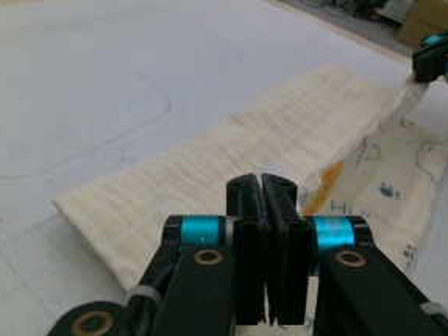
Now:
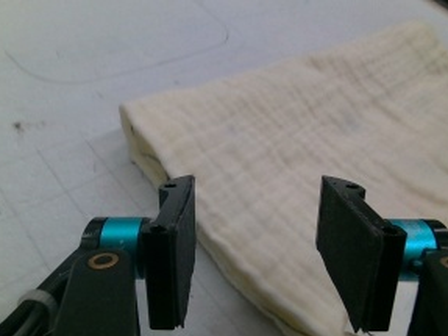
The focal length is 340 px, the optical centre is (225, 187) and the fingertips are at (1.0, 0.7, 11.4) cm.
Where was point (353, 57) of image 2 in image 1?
[269, 106]
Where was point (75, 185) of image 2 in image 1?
[33, 276]
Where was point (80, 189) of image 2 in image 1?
[38, 279]
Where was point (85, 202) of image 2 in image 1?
[43, 291]
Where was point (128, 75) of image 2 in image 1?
[77, 159]
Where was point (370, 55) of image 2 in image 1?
[286, 101]
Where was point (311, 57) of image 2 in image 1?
[231, 115]
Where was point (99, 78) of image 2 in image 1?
[50, 167]
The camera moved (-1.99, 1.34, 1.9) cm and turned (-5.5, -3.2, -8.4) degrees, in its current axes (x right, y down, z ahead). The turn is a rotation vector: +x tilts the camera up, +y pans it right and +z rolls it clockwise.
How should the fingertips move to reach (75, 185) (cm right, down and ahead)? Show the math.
Match in image 1: (33, 276)
Lens distortion: small
With the camera's turn undone = (33, 276) rotated by (5.5, 3.2, 8.4) degrees = (52, 214)
Parallax in y = 214 - 185 = 29 px
Pixels from centre = 214 - 187 = 27 px
Depth = (focal length * move down - pixels from centre * move ahead) / parallax = (340 * 1.34 - 27 * 1.9) / 29 = (455.6 - 51.3) / 29 = 404.3 / 29 = 13.9 cm
Right of the camera = (x - centre x) * depth / focal length = (75 - 225) * 13.9 / 340 = -6.1 cm
Down from the camera = (y - centre y) * depth / focal length = (185 - 187) * 13.9 / 340 = -0.1 cm
From the fingertips = (right, down, depth) - fingertips = (-6.1, -0.1, 13.9) - (1.0, 0.7, 11.4) = (-7.1, -0.8, 2.5) cm
Is that point where the fingertips would close? no
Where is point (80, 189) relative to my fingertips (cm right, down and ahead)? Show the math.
Match in image 1: (38, 279)
Lens distortion: small
With the camera's turn undone = (38, 279) rotated by (5.5, 3.2, 8.4) degrees = (56, 217)
Parallax in y = 217 - 189 = 28 px
Pixels from centre = 217 - 187 = 30 px
Depth = (focal length * move down - pixels from centre * move ahead) / parallax = (340 * 1.34 - 30 * 1.9) / 28 = (455.6 - 57) / 28 = 398.6 / 28 = 14.2 cm
Right of the camera = (x - centre x) * depth / focal length = (80 - 225) * 14.2 / 340 = -6.1 cm
Down from the camera = (y - centre y) * depth / focal length = (189 - 187) * 14.2 / 340 = 0.1 cm
From the fingertips = (right, down, depth) - fingertips = (-6.1, 0.1, 14.2) - (1.0, 0.7, 11.4) = (-7.1, -0.6, 2.8) cm
Is that point where the fingertips would close? no
